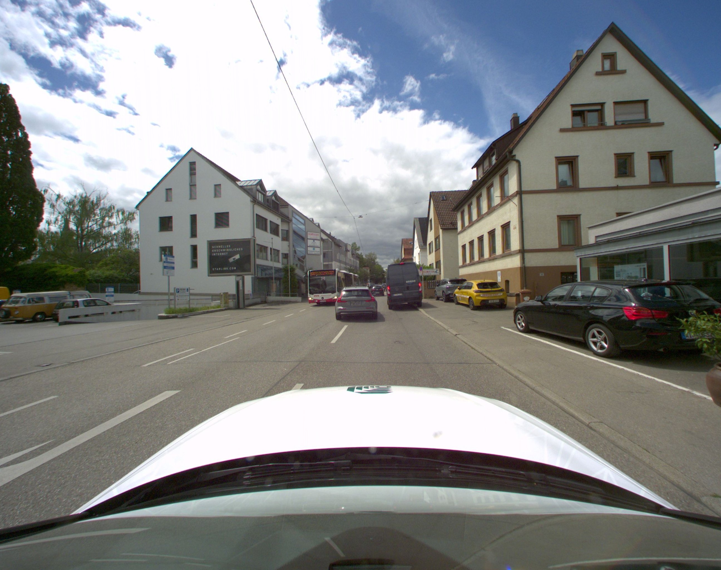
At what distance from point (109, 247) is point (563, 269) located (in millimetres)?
66121

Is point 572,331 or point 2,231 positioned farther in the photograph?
point 2,231

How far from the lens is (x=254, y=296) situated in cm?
2451

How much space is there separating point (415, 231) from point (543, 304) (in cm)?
4526

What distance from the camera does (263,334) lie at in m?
9.13

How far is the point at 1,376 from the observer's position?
5.20 metres

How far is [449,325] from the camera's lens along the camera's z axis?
9.40 meters

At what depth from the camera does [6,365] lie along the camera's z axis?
6.16 metres

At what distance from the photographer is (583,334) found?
5.52 meters

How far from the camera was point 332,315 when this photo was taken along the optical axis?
535 inches

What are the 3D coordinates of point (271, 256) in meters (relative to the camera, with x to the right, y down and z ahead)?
(-11.27, -3.21, 32.44)

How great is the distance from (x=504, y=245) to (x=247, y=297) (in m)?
20.0

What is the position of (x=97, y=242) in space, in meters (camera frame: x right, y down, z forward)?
(-49.52, -7.42, 49.81)

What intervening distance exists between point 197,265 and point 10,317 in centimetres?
1301

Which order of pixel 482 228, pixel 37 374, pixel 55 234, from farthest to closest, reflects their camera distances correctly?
pixel 55 234
pixel 482 228
pixel 37 374

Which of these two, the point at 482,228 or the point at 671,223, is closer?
the point at 671,223

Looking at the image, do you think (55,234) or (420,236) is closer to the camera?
(420,236)

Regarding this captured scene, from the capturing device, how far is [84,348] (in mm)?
7641

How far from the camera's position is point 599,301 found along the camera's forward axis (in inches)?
208

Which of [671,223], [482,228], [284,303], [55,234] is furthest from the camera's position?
[55,234]

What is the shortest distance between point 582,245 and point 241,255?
2056 cm

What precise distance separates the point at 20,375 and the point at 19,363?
55.9 inches

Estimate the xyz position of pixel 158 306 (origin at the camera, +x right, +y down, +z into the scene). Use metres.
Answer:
(-22.06, 2.47, 28.76)
